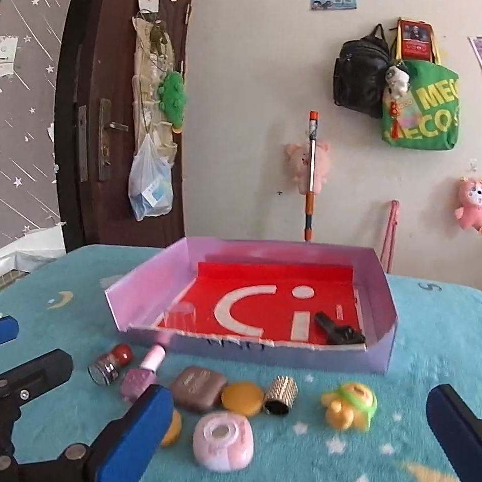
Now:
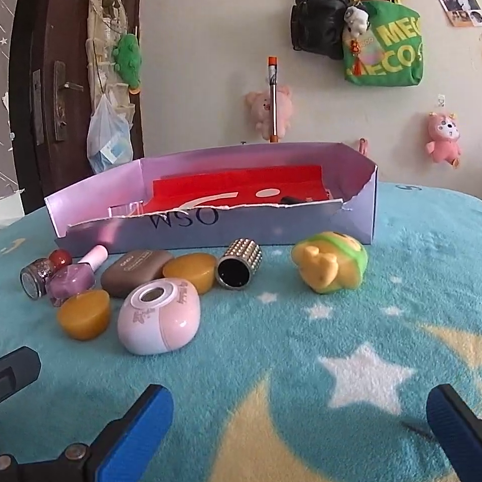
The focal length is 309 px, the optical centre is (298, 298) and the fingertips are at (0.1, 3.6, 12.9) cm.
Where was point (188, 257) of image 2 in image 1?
[240, 386]
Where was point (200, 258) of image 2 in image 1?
[251, 389]
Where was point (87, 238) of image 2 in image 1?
[146, 338]
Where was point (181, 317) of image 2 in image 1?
[242, 451]
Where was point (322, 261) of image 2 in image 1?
[342, 416]
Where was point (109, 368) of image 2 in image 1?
[186, 475]
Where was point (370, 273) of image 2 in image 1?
[378, 410]
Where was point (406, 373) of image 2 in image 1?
out of view
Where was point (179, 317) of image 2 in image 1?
[241, 451]
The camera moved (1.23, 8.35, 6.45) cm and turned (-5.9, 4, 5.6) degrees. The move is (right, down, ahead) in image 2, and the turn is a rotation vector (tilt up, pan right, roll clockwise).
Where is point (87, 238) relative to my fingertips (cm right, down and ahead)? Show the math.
Match in image 1: (146, 338)
Lens distortion: too large to triangulate
Depth by eye: about 23.2 cm
Right of the camera: about -19.6 cm
Down from the camera: about -5.6 cm
From the fingertips = (right, down, depth) - fingertips = (-19.6, -5.6, 23.2) - (0.1, 3.6, 12.9) = (-19.7, -9.2, 10.3) cm
Between the fingers? no
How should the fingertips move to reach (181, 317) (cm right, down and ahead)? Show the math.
Match in image 1: (242, 451)
Lens distortion: too large to triangulate
Depth by eye: about 13.7 cm
Right of the camera: about -5.5 cm
Down from the camera: about 0.8 cm
From the fingertips = (right, down, depth) - fingertips = (-5.5, 0.8, 13.7) - (0.1, 3.6, 12.9) = (-5.6, -2.8, 0.8) cm
Between the fingers? no
